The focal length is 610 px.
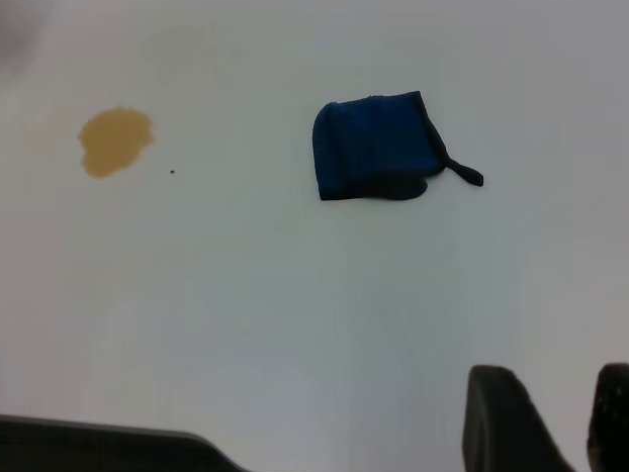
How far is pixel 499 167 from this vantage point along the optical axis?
0.602 metres

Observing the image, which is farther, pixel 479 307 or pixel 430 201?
pixel 430 201

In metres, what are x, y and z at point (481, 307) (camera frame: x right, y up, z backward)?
(0.141, -0.060, -0.520)

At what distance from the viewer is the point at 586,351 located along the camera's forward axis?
0.500 metres

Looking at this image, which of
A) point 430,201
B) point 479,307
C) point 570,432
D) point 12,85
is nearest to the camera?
point 570,432

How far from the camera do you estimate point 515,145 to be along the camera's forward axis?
2.028ft

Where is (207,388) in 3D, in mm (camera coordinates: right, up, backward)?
(-83, -119, -480)

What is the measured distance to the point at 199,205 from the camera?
576 mm

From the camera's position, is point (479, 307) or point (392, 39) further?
point (392, 39)

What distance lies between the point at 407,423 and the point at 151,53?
0.480 meters

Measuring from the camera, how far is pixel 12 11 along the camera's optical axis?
72.4cm

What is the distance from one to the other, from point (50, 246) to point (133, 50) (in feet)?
0.852

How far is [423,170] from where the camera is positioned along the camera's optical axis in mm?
584

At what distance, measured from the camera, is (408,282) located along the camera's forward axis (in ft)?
1.745

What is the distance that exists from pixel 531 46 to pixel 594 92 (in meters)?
0.088

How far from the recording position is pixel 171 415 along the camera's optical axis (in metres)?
0.469

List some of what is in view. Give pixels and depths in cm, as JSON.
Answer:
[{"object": "rig", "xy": [92, 447], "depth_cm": 45.6}]

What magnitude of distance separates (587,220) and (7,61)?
2.037ft
